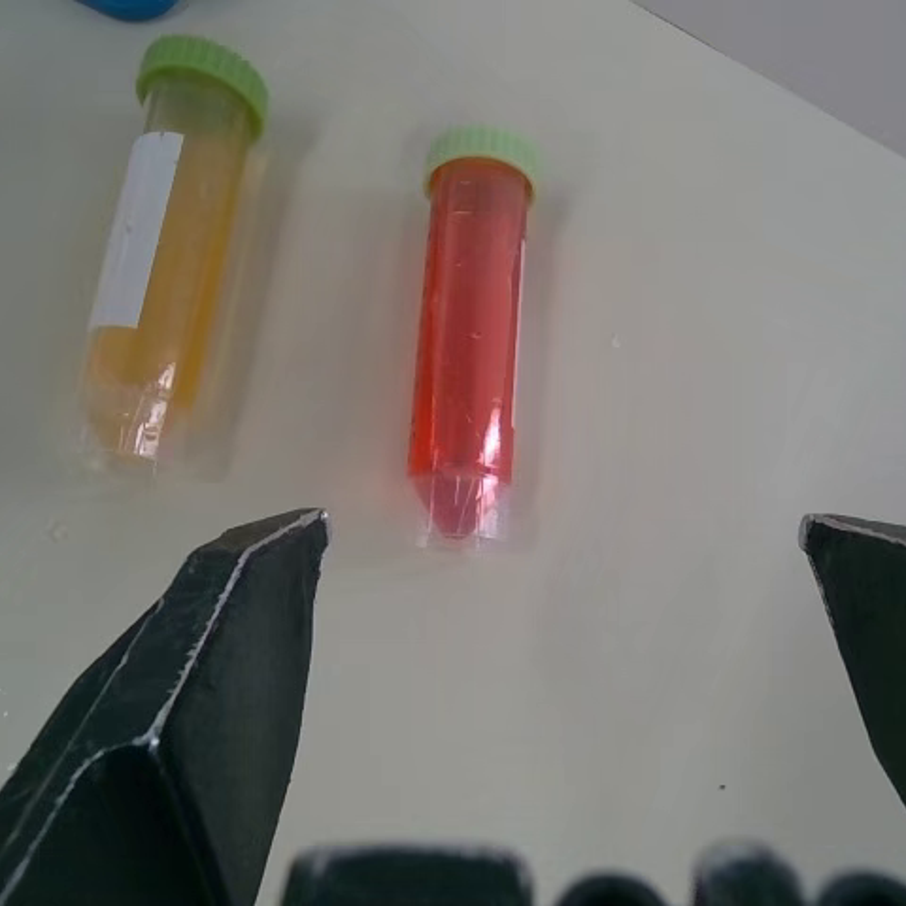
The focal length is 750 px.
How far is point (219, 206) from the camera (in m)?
0.211
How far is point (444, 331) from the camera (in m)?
0.210
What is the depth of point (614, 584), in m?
0.222
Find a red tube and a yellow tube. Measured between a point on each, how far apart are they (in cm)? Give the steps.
Red tube: at (469, 350), depth ≈ 20.9 cm
Yellow tube: at (170, 251), depth ≈ 19.9 cm
Difference across the image ≈ 8.4 cm
Depth difference = 20.9 − 19.9 = 1.0 cm
Distance = √(difference across the image² + depth difference²) = √(8.4² + 1.0²) = 8.5 cm
